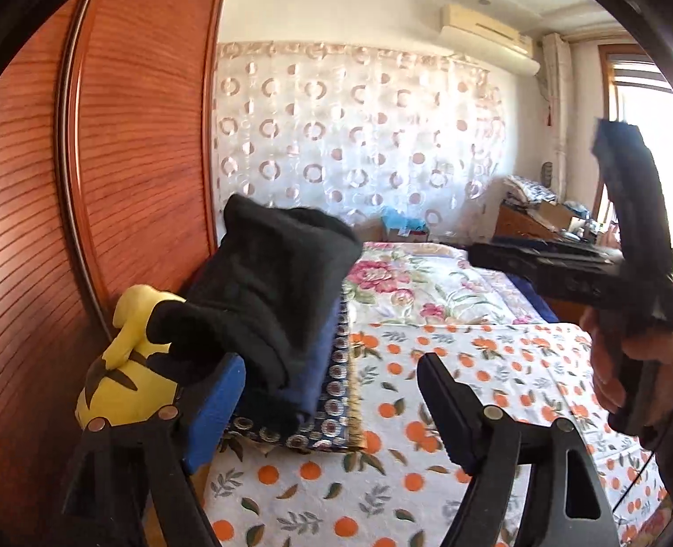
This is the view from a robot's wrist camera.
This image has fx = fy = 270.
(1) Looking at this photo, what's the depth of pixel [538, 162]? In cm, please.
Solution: 175.2 cm
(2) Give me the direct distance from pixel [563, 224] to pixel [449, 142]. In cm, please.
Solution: 96.6 cm
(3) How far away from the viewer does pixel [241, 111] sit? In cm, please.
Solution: 157.6 cm
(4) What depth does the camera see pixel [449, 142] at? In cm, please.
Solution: 170.5 cm
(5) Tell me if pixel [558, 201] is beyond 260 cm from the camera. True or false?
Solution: False
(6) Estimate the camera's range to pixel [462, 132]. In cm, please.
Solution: 166.4 cm
